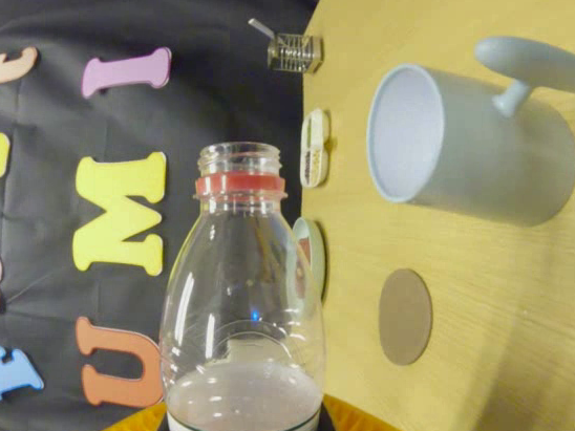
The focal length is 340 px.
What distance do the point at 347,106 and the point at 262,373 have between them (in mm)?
473

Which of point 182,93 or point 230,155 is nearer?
point 230,155

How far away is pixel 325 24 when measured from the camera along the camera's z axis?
0.575 metres

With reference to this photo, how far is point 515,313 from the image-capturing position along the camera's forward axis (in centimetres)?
16.5

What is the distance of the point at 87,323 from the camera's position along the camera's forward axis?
73.7 cm

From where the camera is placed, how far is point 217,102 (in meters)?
0.862

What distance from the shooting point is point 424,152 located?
12.9 cm

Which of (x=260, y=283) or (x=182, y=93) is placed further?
(x=182, y=93)

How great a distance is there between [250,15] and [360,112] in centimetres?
78.2

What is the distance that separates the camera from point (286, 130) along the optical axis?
0.887 meters

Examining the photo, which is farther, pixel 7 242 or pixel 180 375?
pixel 7 242

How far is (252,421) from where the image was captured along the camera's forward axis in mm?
83

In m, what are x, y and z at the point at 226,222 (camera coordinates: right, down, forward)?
(-0.019, 0.002, 0.104)

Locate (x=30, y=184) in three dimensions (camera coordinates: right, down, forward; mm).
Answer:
(-715, -133, 754)

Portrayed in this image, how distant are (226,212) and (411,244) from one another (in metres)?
0.247

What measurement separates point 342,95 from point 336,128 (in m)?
0.064

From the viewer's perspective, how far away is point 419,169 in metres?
0.133
